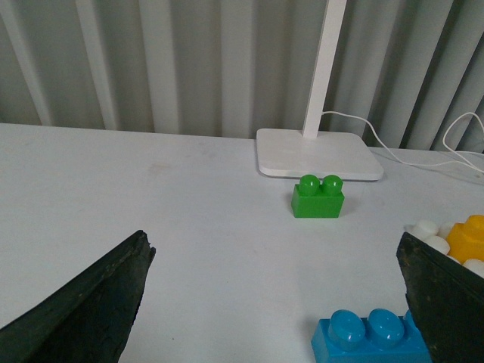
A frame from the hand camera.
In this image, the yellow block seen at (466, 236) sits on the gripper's right.
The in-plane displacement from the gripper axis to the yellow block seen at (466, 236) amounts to 9.6 inches right and 6.0 inches down.
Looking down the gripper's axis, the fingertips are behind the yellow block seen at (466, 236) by 7.3 inches.
